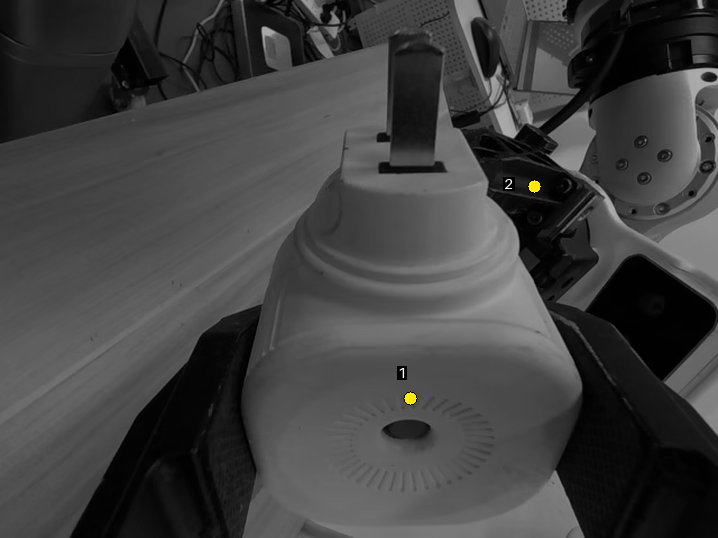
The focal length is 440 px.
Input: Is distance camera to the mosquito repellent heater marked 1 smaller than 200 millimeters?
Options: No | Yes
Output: Yes
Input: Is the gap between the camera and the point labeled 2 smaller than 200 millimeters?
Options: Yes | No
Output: Yes
